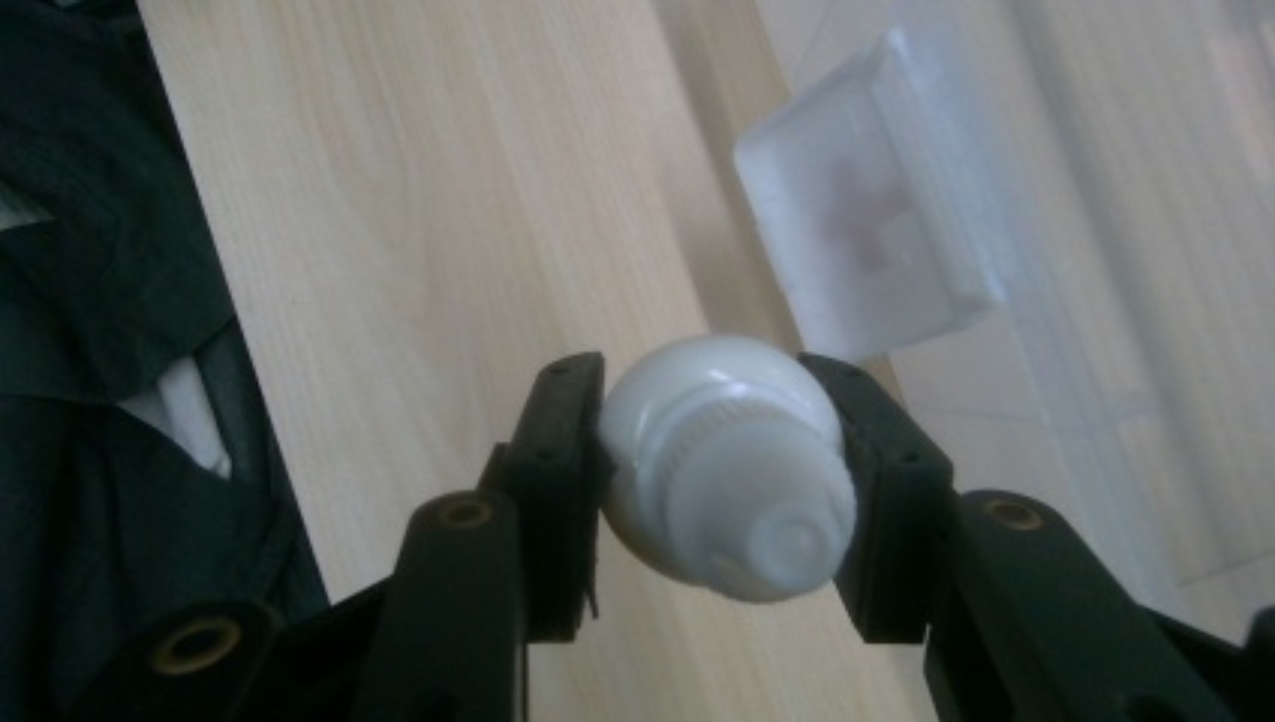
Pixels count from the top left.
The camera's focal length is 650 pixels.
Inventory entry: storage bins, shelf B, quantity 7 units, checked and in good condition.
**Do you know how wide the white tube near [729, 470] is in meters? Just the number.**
0.028

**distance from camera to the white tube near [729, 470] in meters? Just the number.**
0.068

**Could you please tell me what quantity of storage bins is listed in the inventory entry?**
The entry lists 7 units of storage bins.

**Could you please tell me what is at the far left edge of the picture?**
Dark fabric, probably clothing

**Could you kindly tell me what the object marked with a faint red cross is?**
A whitish, translucent box or container

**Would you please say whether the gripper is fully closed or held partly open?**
Partly open, around an object

